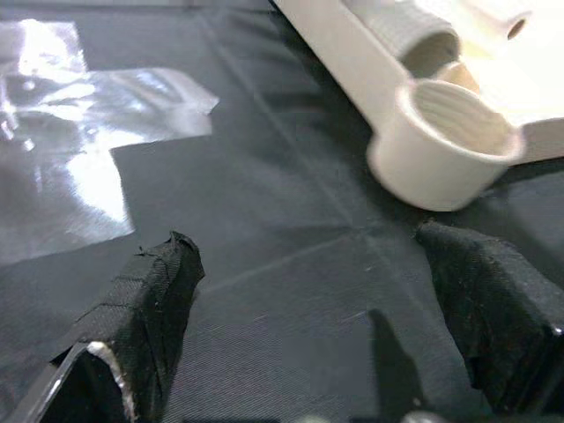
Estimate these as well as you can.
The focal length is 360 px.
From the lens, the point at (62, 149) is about 7.2 inches away.
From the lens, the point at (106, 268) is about 5.9 inches away.
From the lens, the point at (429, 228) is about 4.1 inches away.
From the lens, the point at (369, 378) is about 5.6 inches away.
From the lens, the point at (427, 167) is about 6.9 inches away.
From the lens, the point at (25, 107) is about 7.6 inches away.
